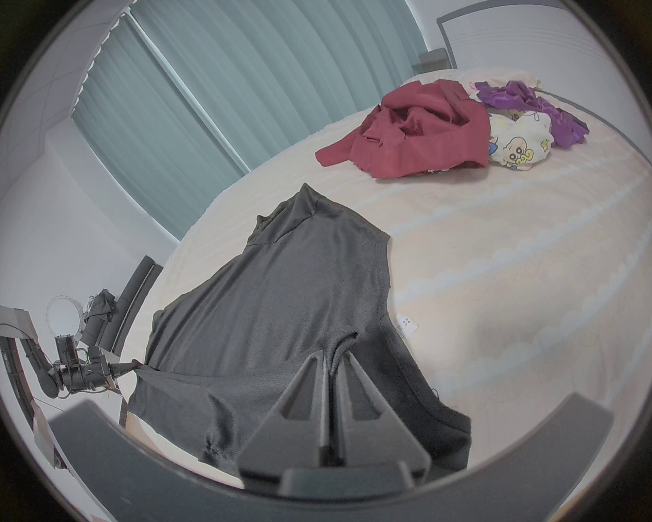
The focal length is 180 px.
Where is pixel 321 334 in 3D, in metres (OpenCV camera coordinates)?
(-0.003, 0.066, 0.151)

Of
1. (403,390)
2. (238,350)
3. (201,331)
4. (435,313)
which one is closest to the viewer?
(403,390)

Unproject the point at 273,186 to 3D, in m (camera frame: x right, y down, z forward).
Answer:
(-0.169, -0.242, 0.533)

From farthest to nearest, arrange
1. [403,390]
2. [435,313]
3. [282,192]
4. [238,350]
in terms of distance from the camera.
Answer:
[282,192], [238,350], [435,313], [403,390]

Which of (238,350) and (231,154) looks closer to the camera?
(238,350)

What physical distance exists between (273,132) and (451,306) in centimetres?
164.8

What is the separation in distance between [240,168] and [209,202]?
1.949 feet

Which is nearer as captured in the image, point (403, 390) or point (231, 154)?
point (403, 390)

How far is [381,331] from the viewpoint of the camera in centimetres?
12.7

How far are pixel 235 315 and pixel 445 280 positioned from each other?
0.25 metres

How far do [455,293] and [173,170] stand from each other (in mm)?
2272

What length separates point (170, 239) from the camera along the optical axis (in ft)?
6.21

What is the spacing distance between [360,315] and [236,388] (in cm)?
14.3

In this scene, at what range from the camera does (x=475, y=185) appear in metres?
0.17

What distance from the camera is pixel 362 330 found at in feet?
0.45

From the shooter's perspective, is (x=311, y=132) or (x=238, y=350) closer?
(x=238, y=350)

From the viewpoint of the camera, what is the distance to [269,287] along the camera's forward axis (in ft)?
0.74

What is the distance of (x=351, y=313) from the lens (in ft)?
0.50

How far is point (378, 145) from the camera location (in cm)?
24.5

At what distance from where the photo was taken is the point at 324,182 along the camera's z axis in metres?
0.35

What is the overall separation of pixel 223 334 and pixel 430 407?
245 millimetres

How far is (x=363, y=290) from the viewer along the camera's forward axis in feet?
0.53

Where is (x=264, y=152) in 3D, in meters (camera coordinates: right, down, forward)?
(-0.537, -0.951, 1.350)
